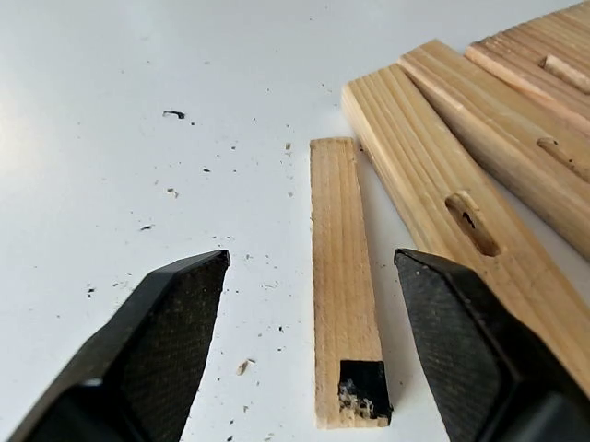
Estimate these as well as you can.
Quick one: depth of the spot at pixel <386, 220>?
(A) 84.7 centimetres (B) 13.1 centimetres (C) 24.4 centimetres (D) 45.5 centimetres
B
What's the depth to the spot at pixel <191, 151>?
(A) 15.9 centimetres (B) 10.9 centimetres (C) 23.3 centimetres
A
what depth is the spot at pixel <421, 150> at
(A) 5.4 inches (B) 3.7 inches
A
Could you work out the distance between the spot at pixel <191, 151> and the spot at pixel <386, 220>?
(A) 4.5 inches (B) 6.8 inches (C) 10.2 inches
A
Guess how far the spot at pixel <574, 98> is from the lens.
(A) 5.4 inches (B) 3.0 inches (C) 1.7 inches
A
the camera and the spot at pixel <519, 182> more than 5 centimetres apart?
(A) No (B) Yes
B
